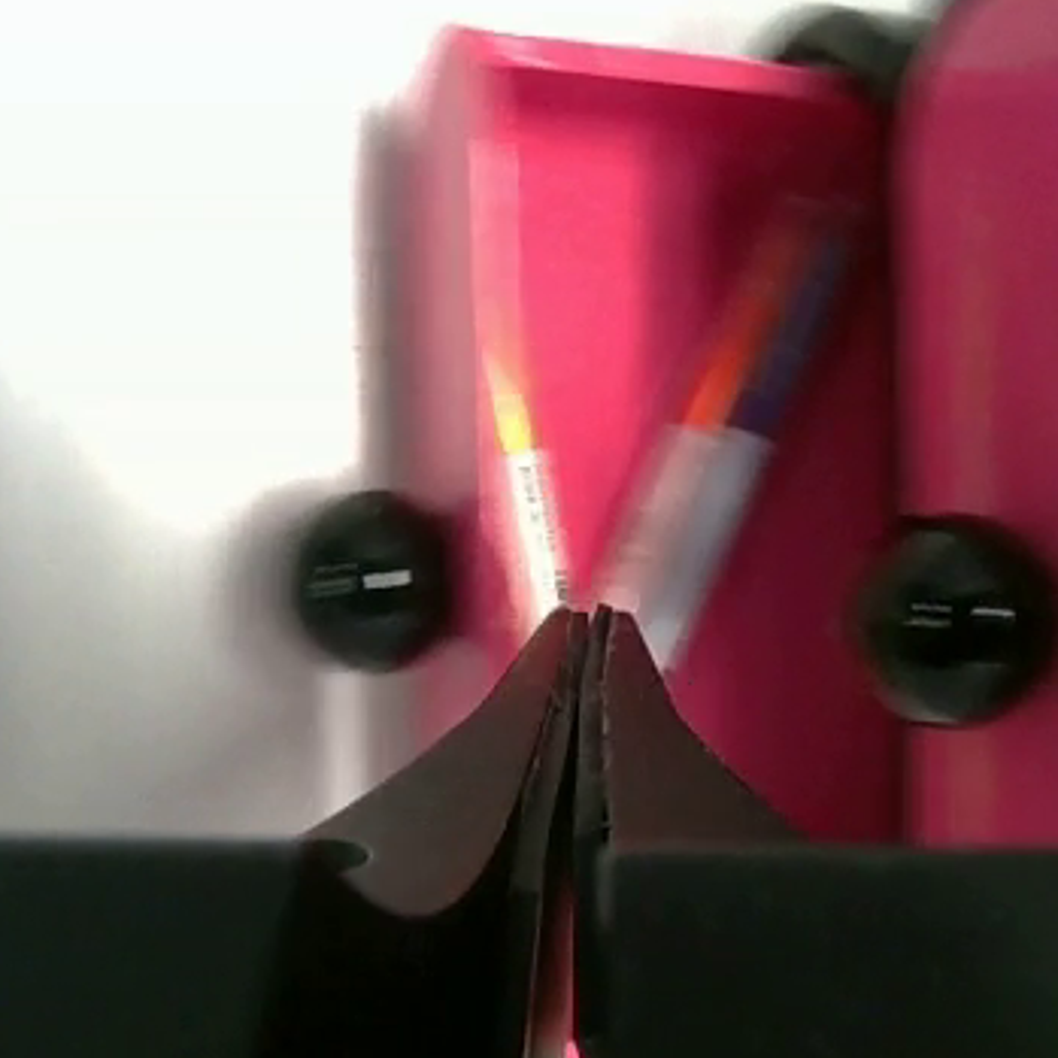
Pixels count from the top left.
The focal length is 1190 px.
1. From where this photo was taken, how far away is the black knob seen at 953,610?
Roughly 0.161 metres
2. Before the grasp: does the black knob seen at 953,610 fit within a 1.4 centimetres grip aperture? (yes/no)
No
